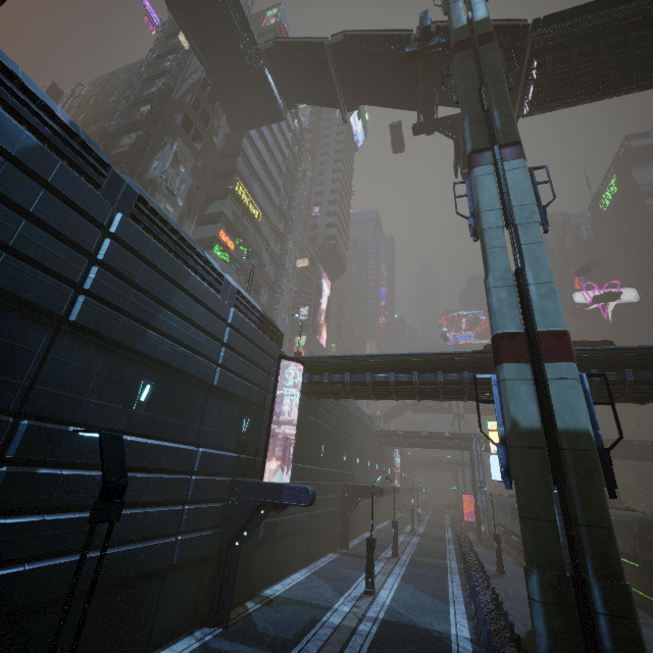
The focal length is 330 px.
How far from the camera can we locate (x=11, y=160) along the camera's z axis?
7.22 metres

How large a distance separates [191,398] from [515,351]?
1145 cm

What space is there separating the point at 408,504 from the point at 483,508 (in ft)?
140

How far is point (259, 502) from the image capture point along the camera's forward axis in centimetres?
1322

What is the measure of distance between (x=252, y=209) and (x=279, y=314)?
1624cm

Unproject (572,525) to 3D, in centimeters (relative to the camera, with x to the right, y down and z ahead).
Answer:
(663, 537, 879)

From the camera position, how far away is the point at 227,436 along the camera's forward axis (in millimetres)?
14125

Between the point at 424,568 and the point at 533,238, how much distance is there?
2344 centimetres

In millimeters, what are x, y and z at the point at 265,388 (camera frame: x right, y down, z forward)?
(-3184, 3238, 17125)

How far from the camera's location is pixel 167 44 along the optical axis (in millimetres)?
37000

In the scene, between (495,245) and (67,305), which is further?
(495,245)

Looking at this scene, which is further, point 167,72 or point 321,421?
point 167,72

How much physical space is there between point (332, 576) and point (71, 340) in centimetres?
1950

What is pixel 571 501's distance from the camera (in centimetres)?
877

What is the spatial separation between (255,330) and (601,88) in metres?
25.3

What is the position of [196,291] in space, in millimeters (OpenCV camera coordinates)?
(-4977, -1347, 12492)

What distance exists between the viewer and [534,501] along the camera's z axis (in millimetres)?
8875

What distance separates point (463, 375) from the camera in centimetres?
1770

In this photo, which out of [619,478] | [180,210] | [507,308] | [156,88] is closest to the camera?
[507,308]

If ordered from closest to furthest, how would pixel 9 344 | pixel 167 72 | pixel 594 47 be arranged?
pixel 9 344 < pixel 594 47 < pixel 167 72

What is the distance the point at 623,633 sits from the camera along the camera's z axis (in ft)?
24.2

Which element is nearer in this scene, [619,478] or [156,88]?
[156,88]

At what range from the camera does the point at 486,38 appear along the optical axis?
1777 centimetres
